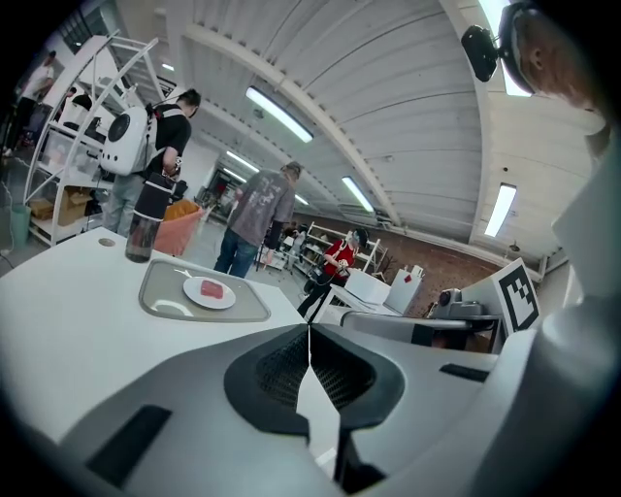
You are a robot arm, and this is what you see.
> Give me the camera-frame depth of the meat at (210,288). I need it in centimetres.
36.9 cm
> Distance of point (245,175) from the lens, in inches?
191.2 in
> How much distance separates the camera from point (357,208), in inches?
169.7 in
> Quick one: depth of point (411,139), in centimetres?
147.2 cm
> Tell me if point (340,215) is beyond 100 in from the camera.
yes
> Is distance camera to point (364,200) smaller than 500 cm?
yes
